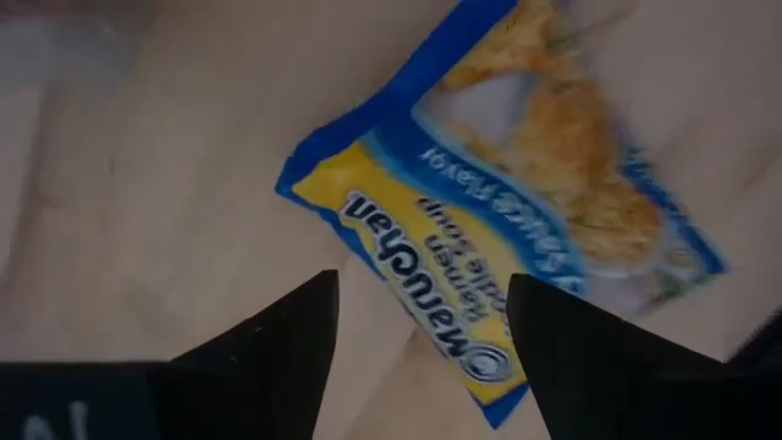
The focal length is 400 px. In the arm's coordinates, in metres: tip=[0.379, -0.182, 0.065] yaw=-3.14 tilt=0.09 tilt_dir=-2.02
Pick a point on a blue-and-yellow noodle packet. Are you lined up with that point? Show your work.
Blue-and-yellow noodle packet: at (477, 179)
Where the gripper would land: (419, 255)
Offset right in the image ~ 0.018 m
Offset up in the image ~ 0.027 m
Image right, in the arm's axes = (cos(yaw), sin(yaw)) = (cos(-3.14), sin(-3.14)) = (-1.000, -0.002)
Image up, in the arm's axes = (-sin(yaw), cos(yaw)) = (0.002, -1.000)
Move = offset right * image right + offset up * image up = 0.018 * (-1.000, -0.002) + 0.027 * (0.002, -1.000) = (-0.018, -0.027) m
Target = tip + move = (0.379, -0.182) + (-0.018, -0.027) = (0.361, -0.209) m
Length of the move = sqrt((-0.018)**2 + (-0.027)**2) = 0.032 m
Lined up (within 0.02 m)? 0.032 >= 0.02, so no
